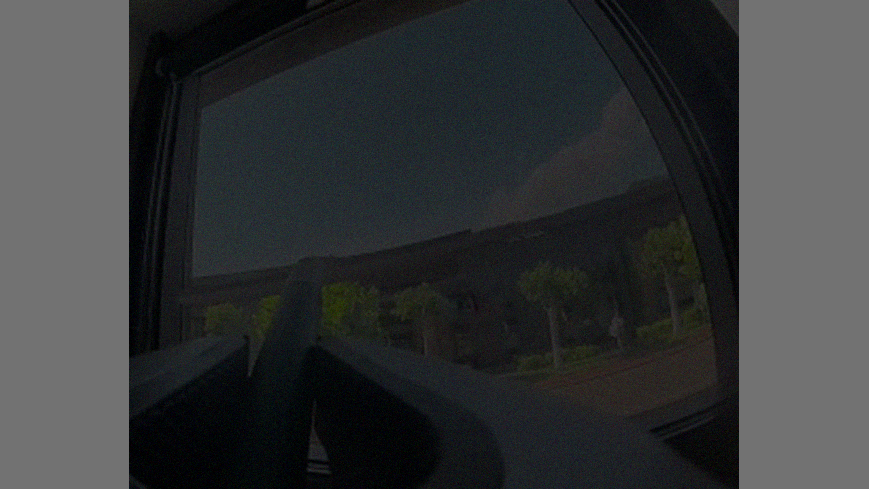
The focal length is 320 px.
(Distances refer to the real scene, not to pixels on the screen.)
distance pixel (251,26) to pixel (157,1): 26.7 cm
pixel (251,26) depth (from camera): 43.8 cm
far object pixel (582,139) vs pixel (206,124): Pixel (206,124)
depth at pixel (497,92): 51.0 cm
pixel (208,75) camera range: 54.9 cm
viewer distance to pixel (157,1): 38.0 cm
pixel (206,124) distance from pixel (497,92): 61.5 cm
